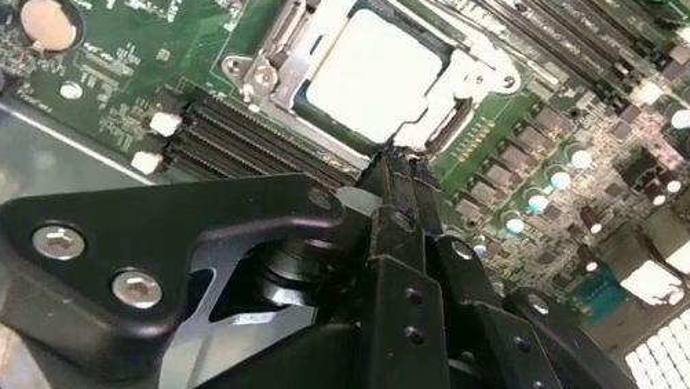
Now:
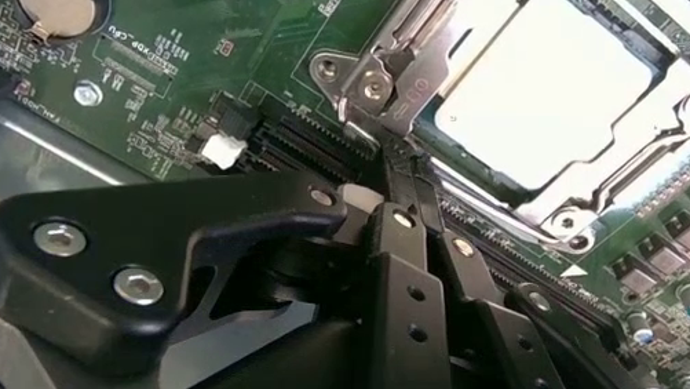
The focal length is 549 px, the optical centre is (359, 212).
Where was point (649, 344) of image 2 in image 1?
[491, 260]
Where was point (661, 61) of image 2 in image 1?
[447, 51]
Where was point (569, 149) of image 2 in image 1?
[399, 113]
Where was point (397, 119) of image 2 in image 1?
[281, 97]
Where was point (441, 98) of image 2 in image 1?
[309, 81]
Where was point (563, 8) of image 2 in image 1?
[376, 20]
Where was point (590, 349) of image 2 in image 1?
on the gripper
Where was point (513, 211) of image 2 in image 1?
hidden
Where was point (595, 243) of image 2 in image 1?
hidden
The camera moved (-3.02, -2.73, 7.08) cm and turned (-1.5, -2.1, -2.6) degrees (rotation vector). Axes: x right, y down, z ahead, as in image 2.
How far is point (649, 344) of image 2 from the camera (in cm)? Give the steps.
Match in image 1: (491, 260)
Lens distortion: small
With the camera's turn undone = (491, 260) rotated by (1.5, 2.1, 2.6) degrees = (510, 252)
Shift in x = 510 - 649 = -139 px
Pixels from centre = 510 - 359 = 151 px
Depth = (focal length · move right - pixels from centre · move ahead) / shift = (549 · (-3.02) - 151 · 7.08) / (-139) = (-1657.98 - 1069.08) / (-139) = -2727.06 / (-139) = 19.6 cm
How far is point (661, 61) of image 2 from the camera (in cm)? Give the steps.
Match in image 1: (447, 51)
Lens distortion: small
With the camera's turn undone = (447, 51) rotated by (1.5, 2.1, 2.6) degrees = (476, 39)
Shift in x = 476 - 661 = -185 px
Pixels from centre = 476 - 359 = 117 px
Depth = (focal length · move right - pixels from centre · move ahead) / shift = (549 · (-3.02) - 117 · 7.08) / (-185) = (-1657.98 - 828.36) / (-185) = -2486.34 / (-185) = 13.4 cm
